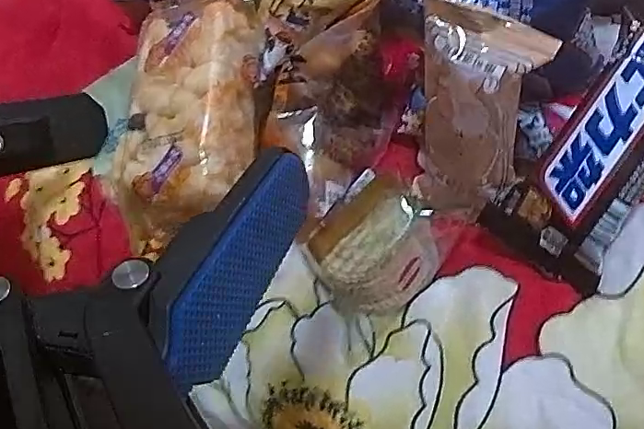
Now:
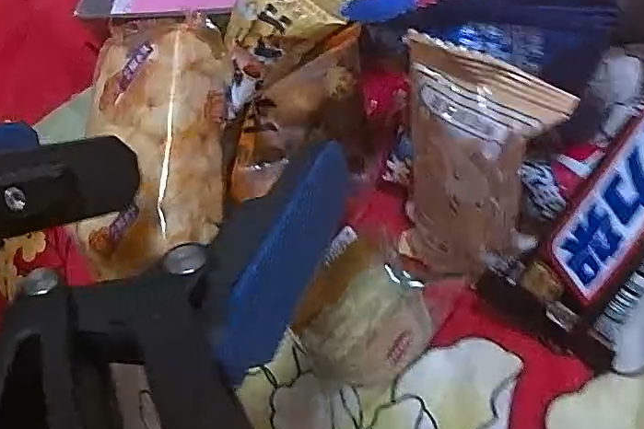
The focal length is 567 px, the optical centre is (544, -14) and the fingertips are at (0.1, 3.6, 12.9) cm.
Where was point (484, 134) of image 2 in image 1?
[486, 72]
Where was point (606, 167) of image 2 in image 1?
[588, 106]
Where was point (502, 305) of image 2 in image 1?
[501, 233]
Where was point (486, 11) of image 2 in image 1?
out of view
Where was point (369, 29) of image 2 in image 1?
out of view
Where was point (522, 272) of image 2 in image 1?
[518, 201]
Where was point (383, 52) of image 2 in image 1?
[400, 16]
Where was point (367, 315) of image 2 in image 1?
[382, 241]
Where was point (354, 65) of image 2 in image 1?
[374, 28]
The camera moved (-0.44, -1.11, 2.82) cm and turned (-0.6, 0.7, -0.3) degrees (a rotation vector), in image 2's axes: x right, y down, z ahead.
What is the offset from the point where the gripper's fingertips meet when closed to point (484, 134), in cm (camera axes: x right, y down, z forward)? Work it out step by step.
Match in image 1: (486, 72)
Lens distortion: small
With the camera's turn undone = (486, 72) rotated by (0.6, -0.7, 0.3) degrees = (479, 66)
Parallax in y = 66 − 134 = -68 px
Pixels from centre = 66 − (-14) = 80 px
Depth = (focal length × move down − pixels from centre × move ahead) ÷ parallax = (567 × (-1.11) − 80 × 2.82) ÷ (-68) = (-629.37 − 225.6) ÷ (-68) = -854.97 ÷ (-68) = 12.6 cm
Right of the camera = (x − centre x) × depth ÷ focal length = (484 − 544) × 12.6 ÷ 567 = -1.3 cm
Down from the camera = (y − centre y) × depth ÷ focal length = (134 − (-14)) × 12.6 ÷ 567 = 3.3 cm
Offset = (right, down, depth) − fingertips = (-1.3, 3.3, 12.6) − (0.1, 3.6, 12.9) = (-1.4, -0.3, -0.3) cm
Between the fingers? yes
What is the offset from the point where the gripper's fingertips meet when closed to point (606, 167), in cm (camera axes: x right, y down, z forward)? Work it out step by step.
Match in image 1: (588, 106)
Lens distortion: small
With the camera's turn undone = (588, 106) rotated by (0.6, -0.7, 0.3) degrees = (580, 100)
Parallax in y = 100 − 167 = -67 px
Pixels from centre = 100 − (-14) = 114 px
Depth = (focal length × move down − pixels from centre × move ahead) ÷ parallax = (567 × (-1.11) − 114 × 2.82) ÷ (-67) = (-629.37 − 321.48) ÷ (-67) = -950.85 ÷ (-67) = 14.2 cm
Right of the camera ≈ 1.6 cm
Down from the camera ≈ 4.7 cm
Offset = (right, down, depth) − fingertips = (1.6, 4.7, 14.2) − (0.1, 3.6, 12.9) = (1.5, 1.1, 1.3) cm
Between the fingers? maybe
